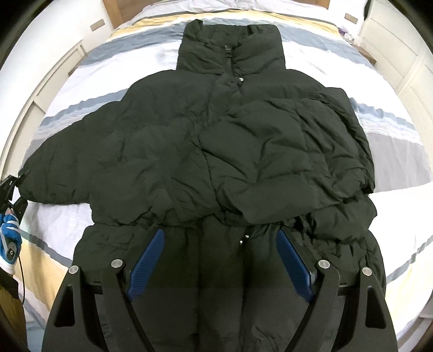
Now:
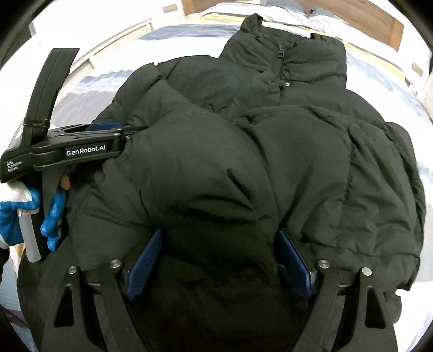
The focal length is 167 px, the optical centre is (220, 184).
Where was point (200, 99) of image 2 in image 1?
[181, 109]
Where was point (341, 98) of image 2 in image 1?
[284, 80]
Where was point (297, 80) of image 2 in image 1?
[247, 74]
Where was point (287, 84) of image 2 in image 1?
[241, 79]
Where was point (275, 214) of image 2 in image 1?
[270, 169]
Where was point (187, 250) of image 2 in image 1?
[235, 203]
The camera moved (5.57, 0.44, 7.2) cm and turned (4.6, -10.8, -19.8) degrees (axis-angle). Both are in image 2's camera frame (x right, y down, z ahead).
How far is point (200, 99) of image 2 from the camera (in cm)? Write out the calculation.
Same point in image 1: (181, 109)
Lens distortion: too large to triangulate
Estimated depth: about 20.6 cm
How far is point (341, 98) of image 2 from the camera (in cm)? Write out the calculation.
Same point in image 1: (284, 80)
Lens distortion: too large to triangulate
Estimated depth: about 17.3 cm
